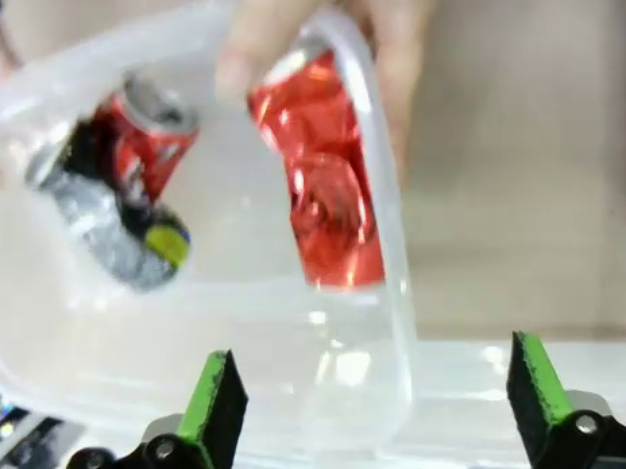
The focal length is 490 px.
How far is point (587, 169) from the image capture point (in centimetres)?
33.5

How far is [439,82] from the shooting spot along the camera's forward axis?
1.154 feet

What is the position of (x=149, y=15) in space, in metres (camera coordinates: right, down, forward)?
(-0.154, -0.200, 0.404)

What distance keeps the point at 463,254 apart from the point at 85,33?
1.380 ft

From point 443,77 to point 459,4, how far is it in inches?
2.29

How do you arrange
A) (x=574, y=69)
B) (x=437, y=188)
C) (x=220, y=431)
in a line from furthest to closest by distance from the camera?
(x=437, y=188) → (x=574, y=69) → (x=220, y=431)

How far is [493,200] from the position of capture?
368mm

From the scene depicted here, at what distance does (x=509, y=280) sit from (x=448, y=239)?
63mm

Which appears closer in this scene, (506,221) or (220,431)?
(220,431)

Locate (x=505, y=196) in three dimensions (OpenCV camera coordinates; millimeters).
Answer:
(151, -31, 364)

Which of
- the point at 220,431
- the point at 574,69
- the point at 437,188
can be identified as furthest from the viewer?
the point at 437,188

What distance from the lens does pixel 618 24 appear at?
0.953 ft

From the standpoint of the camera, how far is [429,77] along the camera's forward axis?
352 mm

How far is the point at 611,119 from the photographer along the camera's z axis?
0.32 metres

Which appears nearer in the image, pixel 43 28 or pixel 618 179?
pixel 618 179

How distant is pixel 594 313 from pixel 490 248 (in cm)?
11.2

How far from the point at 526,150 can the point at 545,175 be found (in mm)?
26

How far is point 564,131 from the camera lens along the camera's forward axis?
33.2 centimetres

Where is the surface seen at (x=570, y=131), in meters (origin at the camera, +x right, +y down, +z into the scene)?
(0.194, -0.080, 0.331)

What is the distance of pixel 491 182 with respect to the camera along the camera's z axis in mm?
364

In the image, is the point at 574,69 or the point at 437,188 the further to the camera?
the point at 437,188

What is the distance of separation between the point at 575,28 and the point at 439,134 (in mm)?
136

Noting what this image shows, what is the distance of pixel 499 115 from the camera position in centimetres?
34.5
